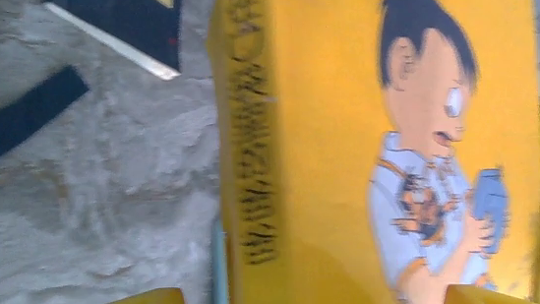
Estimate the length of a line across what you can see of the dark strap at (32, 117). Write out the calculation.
Real size ≈ 2.3 cm
Edges: (20, 99), (40, 128)
Apparent size = sqrt((40 - 20)^2 + (128 - 99)^2) = 35 px
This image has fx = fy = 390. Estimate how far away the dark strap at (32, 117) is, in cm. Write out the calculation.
Distance from the camera = focal length * real size / apparent size = 390 * 2.3 / 35 = 25.6 cm
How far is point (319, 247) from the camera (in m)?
0.08
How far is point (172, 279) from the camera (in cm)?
35.2
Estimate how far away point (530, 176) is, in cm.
14.9
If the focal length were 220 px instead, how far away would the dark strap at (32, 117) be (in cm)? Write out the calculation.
Distance from the camera = focal length * real size / apparent size = 220 * 2.3 / 35 = 14.5 cm
